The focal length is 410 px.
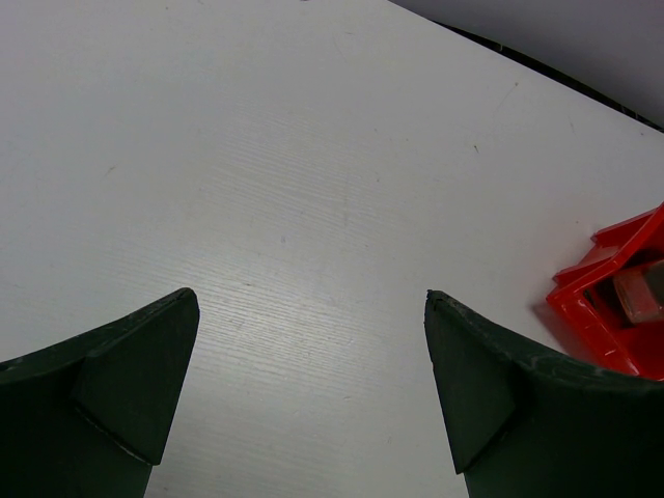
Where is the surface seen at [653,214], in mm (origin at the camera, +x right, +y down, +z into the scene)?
(335, -39, 411)

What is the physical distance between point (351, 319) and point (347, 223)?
0.090 m

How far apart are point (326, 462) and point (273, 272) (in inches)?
6.14

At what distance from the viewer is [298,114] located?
0.408m

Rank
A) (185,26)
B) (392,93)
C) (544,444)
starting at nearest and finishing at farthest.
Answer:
(544,444) < (185,26) < (392,93)

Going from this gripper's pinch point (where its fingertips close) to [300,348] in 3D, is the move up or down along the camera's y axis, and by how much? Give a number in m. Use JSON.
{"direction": "down", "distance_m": 0.061}

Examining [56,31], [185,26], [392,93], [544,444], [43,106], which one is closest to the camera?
[544,444]

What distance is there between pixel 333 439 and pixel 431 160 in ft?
0.971

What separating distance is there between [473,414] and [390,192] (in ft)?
1.078

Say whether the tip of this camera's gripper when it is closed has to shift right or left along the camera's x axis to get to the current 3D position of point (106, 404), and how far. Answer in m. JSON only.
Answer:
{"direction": "left", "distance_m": 0.042}

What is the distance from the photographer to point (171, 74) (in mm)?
381

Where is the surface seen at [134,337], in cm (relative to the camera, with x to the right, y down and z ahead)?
(-4.7, 2.1, 10.0)

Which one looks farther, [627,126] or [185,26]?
[627,126]

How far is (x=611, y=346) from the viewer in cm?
38.2

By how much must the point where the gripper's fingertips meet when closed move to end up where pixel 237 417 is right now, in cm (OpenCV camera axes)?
(-6.0, 10.7, 15.5)

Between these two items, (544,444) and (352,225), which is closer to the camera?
(544,444)

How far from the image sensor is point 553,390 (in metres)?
0.066

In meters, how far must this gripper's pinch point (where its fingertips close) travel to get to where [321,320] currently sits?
0.203

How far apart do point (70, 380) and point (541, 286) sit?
0.452 metres

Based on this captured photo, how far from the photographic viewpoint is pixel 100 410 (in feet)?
0.279

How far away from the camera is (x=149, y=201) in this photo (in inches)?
13.26

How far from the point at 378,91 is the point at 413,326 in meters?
0.259

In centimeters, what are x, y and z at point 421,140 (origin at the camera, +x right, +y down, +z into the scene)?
(10.7, -12.3, 44.6)

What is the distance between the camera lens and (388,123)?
44.0 centimetres

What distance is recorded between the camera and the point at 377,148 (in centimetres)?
42.4

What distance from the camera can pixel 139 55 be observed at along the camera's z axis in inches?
14.86

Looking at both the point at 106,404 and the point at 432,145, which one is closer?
the point at 106,404
